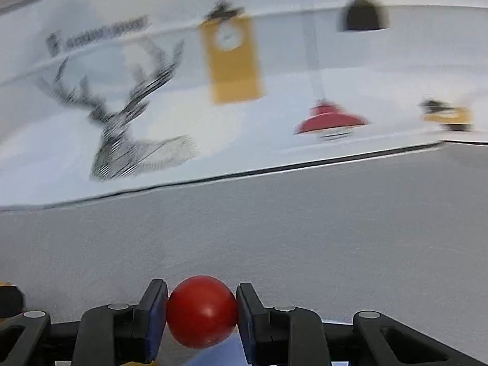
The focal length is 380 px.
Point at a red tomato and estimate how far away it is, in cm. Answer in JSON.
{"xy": [201, 309], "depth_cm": 12.6}
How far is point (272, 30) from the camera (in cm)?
41.0
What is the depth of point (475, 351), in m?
0.21
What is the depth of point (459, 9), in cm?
35.3
